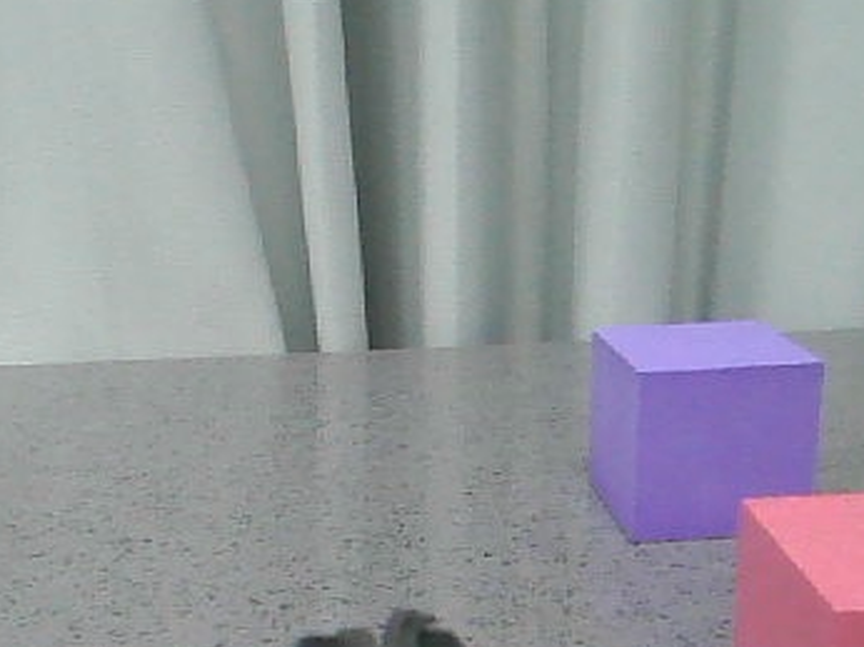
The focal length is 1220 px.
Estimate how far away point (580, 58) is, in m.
0.637
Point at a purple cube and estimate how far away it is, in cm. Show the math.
Location: (707, 408)
Edges: (594, 434), (818, 425)
Span in pixels = √((818 - 594)² + (434 - 425)²) = 224 px
Real span ≈ 7.7 cm
Distance from the camera = focal length · real span / span in pixels = 1220 · 7.7 / 224 = 41.9 cm
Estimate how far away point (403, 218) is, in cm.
65.4
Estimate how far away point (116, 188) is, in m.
0.628
